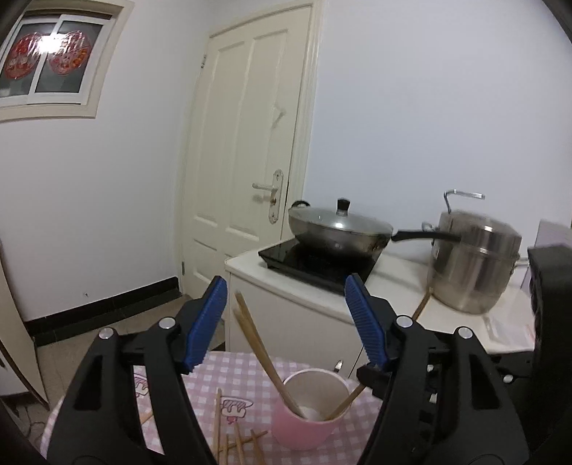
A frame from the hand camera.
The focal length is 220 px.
What distance separates point [315, 181] from the camera?
That's 94.8 cm.
i need the depth for point [215, 145]
Close to 123.4 cm.
Which is farther from the spot the photo was taken from, point [169, 213] or point [447, 302]?
I think point [169, 213].
